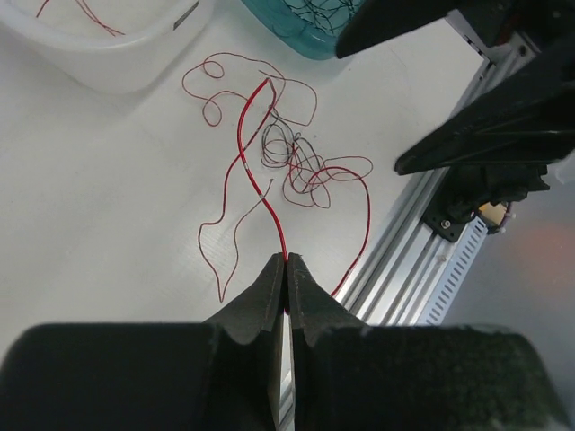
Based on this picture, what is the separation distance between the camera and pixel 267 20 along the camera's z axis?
0.45m

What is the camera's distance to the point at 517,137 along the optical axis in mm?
139

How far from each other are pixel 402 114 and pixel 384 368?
592 mm

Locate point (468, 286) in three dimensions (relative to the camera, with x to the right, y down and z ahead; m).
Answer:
(0.321, 0.098, 0.566)

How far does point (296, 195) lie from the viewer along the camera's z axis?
488 mm

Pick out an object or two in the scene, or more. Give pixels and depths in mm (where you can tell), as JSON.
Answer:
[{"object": "teal tray", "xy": [301, 31], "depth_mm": 429}, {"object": "long red wire", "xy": [241, 148]}, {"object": "white bin", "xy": [108, 63], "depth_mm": 327}]

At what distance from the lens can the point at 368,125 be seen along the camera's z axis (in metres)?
0.53

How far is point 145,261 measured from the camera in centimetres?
42.8

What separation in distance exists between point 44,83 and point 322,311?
0.49m

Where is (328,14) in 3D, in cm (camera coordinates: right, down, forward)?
(7.9, -33.3, 52.2)

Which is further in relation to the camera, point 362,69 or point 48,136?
point 362,69

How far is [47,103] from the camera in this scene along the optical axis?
417 mm

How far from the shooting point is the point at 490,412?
0.084 feet

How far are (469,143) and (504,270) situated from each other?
1.828ft

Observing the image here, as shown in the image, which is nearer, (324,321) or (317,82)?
(324,321)

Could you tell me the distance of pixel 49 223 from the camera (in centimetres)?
40.5

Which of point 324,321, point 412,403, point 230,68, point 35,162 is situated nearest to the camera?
point 412,403

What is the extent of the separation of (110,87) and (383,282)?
1.472 feet
